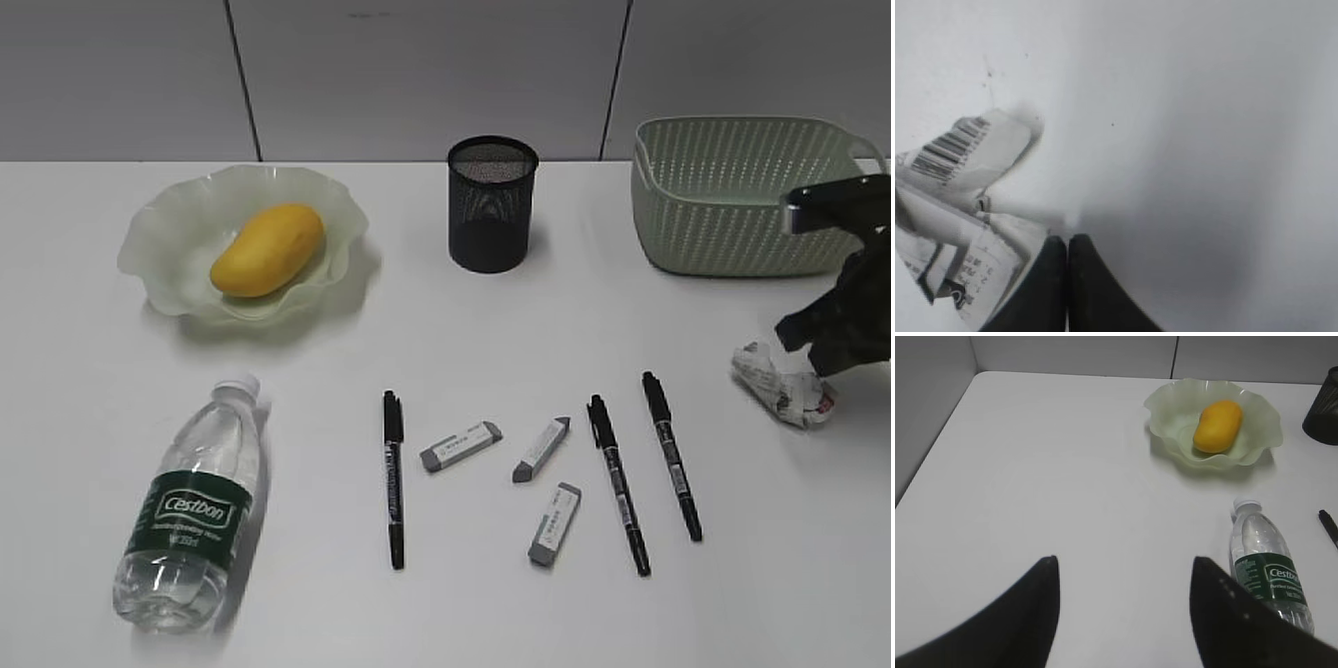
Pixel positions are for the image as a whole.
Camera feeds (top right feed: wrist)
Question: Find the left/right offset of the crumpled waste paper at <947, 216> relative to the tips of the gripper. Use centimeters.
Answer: left: 4.4

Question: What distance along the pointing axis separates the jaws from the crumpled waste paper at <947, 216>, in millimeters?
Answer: 33

